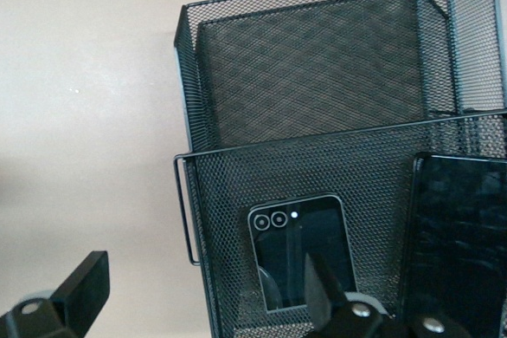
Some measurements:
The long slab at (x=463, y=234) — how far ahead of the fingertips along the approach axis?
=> 76 mm.
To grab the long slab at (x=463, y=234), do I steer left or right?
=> Right.
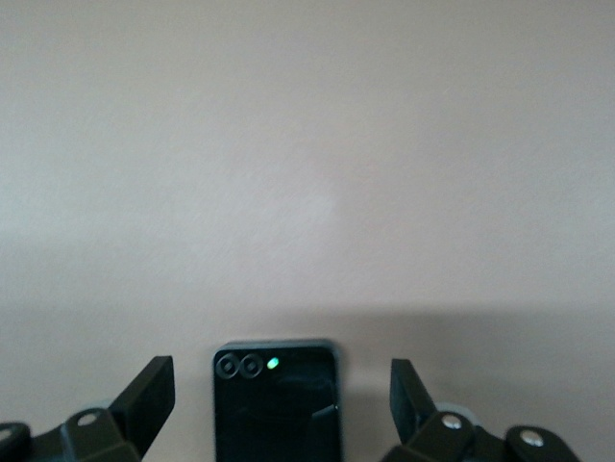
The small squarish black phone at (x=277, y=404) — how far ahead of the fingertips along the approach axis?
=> 44 mm.
